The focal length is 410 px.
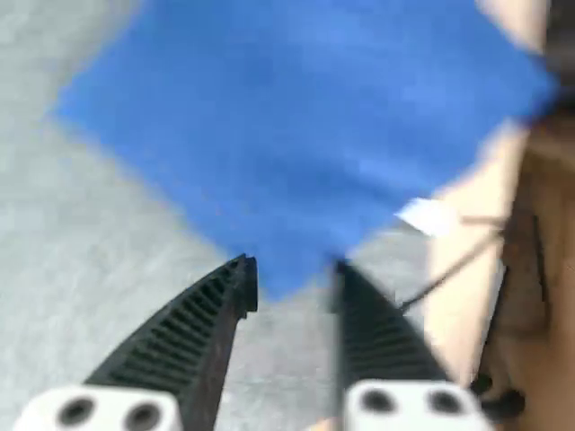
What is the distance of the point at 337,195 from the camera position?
216 mm

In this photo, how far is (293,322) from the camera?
24.8cm

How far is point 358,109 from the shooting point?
0.653 feet

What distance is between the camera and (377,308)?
0.345 feet

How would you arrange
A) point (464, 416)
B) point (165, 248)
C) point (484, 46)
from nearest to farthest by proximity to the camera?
point (464, 416) < point (484, 46) < point (165, 248)

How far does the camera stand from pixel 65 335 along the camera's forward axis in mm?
276

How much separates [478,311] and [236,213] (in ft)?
0.51

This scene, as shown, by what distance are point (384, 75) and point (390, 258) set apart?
0.318 feet

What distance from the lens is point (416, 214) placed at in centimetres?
21.7

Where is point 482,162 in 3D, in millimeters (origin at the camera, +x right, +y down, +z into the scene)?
(104, -25, 214)

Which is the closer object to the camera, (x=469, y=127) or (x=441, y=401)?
(x=441, y=401)

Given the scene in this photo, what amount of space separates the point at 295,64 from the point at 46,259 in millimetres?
192

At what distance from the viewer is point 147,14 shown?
7.78 inches

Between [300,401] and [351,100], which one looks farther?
[300,401]

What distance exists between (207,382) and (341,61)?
0.507 feet

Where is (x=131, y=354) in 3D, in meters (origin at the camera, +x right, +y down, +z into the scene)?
(-0.033, 0.032, 0.090)

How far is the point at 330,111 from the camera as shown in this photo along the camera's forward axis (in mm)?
201

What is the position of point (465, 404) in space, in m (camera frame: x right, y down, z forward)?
(0.033, 0.035, 0.074)

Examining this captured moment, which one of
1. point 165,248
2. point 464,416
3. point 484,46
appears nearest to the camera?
point 464,416

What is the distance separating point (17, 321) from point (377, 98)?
27.1 centimetres

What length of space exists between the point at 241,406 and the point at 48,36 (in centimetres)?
25.2

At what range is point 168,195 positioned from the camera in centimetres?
22.9

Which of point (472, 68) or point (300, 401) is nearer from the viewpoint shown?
point (472, 68)
